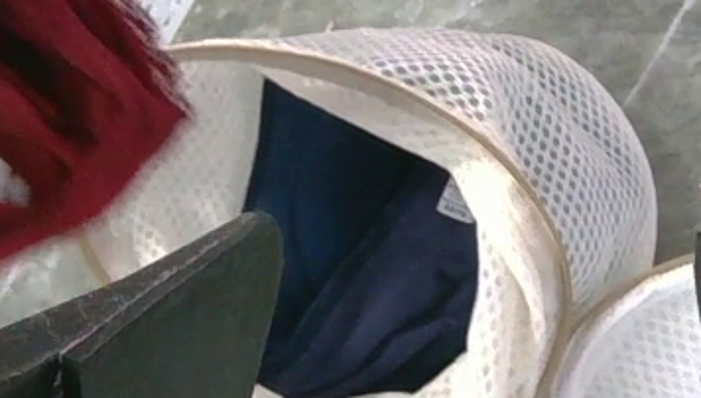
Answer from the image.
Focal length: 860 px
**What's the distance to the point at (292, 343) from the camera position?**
Along the camera's viewing axis, the point at (292, 343) is 32.2 cm out.

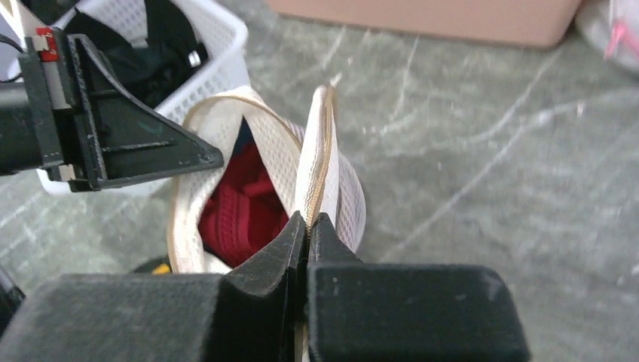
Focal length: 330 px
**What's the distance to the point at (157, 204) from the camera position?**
Along the camera's viewing axis, the point at (157, 204) is 41.0 cm out.

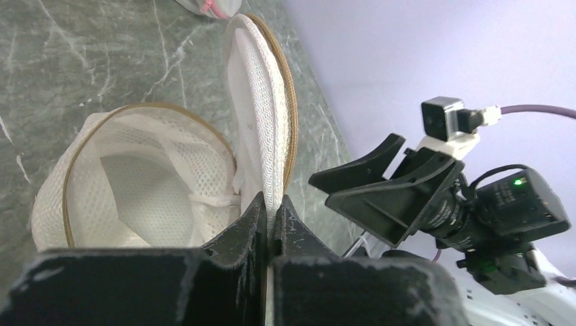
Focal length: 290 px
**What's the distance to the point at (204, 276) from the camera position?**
Along the camera's viewing axis, the point at (204, 276) is 3.7 cm out.

